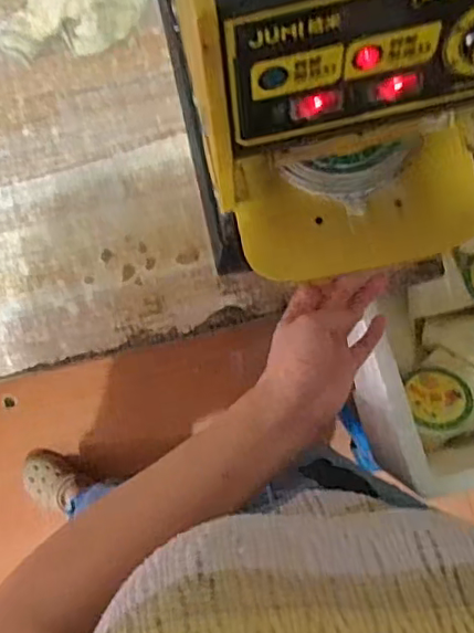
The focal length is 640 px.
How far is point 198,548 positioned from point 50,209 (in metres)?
0.480

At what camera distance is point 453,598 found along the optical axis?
273 mm

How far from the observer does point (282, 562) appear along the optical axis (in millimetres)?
293

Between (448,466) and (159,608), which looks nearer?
(159,608)

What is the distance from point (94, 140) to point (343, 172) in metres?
0.313

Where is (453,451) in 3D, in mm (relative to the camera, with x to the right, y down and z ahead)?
(268, 168, 821)

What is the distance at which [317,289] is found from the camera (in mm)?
529

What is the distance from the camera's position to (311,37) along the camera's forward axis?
326 mm

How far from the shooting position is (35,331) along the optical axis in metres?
0.671

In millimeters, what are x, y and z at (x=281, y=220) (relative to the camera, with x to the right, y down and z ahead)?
(34, -75, 511)

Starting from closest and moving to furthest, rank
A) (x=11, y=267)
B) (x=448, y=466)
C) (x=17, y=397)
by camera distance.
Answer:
1. (x=11, y=267)
2. (x=448, y=466)
3. (x=17, y=397)

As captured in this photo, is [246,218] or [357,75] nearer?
[357,75]

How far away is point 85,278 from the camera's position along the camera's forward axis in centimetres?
67.7

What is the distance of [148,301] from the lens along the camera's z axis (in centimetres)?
67.7

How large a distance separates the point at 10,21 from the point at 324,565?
662mm

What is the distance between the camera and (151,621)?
27.3 cm

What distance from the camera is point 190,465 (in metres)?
0.435

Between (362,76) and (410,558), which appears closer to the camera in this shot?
(410,558)

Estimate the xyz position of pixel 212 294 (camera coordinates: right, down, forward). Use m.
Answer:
(-0.027, -0.023, 0.675)

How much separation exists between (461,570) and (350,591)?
0.161ft

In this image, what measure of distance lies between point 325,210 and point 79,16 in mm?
369

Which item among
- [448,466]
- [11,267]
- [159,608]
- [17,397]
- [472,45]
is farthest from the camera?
[17,397]

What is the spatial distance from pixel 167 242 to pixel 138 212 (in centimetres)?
4.7
